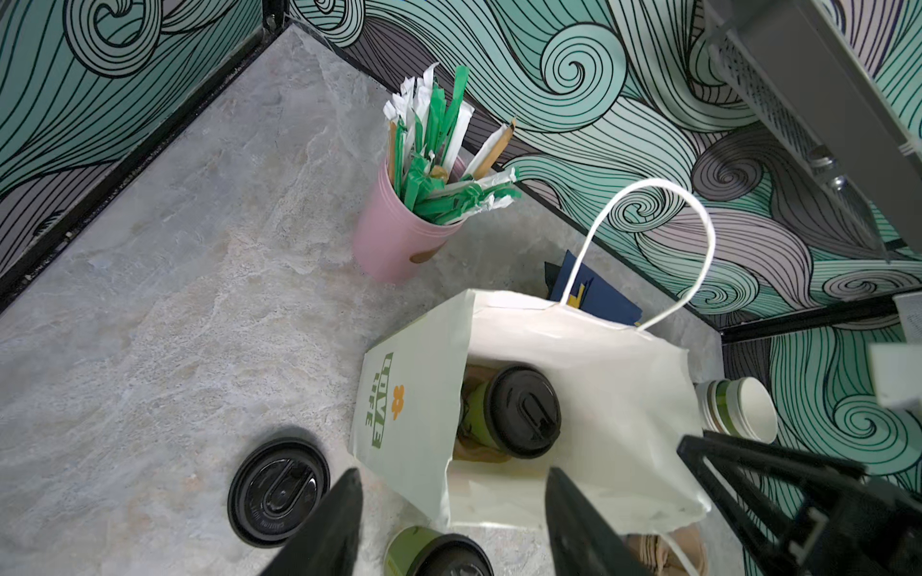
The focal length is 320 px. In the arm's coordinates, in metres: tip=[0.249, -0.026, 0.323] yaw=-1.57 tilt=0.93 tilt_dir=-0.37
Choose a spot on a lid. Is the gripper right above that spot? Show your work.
Lid: pixel (280, 485)
Spot straight below the gripper: (325, 448)
Gap right in the image ≈ -0.041 m
Gap up in the image ≈ -0.029 m
Image right, in the arm's axes = (cos(yaw), sin(yaw)) = (cos(-1.57), sin(-1.57)) = (0.001, -1.000)
Image up, in the arm's axes = (-sin(yaw), cos(yaw)) = (1.000, 0.001)
Move = gap right × image right + gap up × image up = -0.041 × (0.001, -1.000) + (-0.029) × (1.000, 0.001) = (-0.029, 0.041) m
Goal = tip + move = (0.249, -0.026) + (-0.029, 0.041) = (0.220, 0.015) m
Length of the move = √((-0.029)² + 0.041²) = 0.050 m
Lined up (within 0.02 m)? 0.050 ≥ 0.02, so no
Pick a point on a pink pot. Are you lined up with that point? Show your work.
Pink pot: pixel (395, 241)
Spot straight below the gripper: (325, 448)
Gap right in the image ≈ 0.035 m
Gap up in the image ≈ 0.198 m
Image right, in the arm's axes = (cos(yaw), sin(yaw)) = (cos(-1.57), sin(-1.57)) = (0.001, -1.000)
Image up, in the arm's axes = (-sin(yaw), cos(yaw)) = (1.000, 0.001)
Move = gap right × image right + gap up × image up = 0.035 × (0.001, -1.000) + 0.198 × (1.000, 0.001) = (0.198, -0.035) m
Goal = tip + move = (0.249, -0.026) + (0.198, -0.035) = (0.447, -0.061) m
Length of the move = √(0.198² + (-0.035)²) = 0.201 m
Lined up (within 0.02 m)? 0.201 ≥ 0.02, so no
